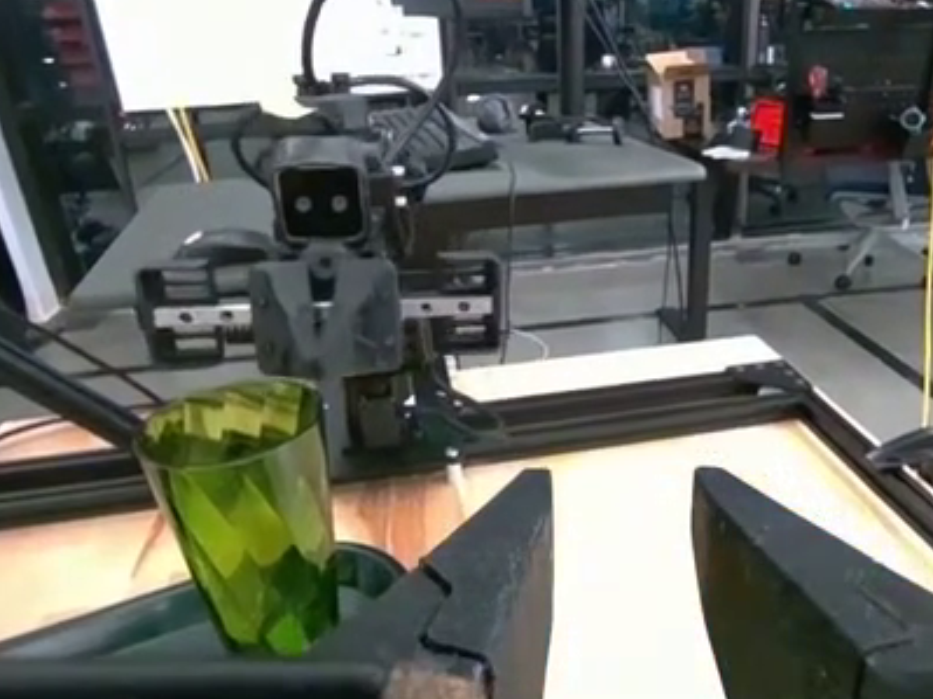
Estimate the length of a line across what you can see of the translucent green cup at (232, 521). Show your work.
True size ≈ 7.5 cm
Edge pixels: (174, 528), (330, 512)
Size in the image = √((330 − 174)² + (528 − 512)²) = 157 px
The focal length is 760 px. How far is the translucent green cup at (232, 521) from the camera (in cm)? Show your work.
Distance from the camera = focal length × true size ÷ size in the image = 760 × 7.5 ÷ 157 = 36.3 cm
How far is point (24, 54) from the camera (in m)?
2.937
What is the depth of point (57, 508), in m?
0.568
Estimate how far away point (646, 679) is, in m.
0.422
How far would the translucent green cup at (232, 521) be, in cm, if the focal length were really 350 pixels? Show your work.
Distance from the camera = focal length × true size ÷ size in the image = 350 × 7.5 ÷ 157 = 16.7 cm
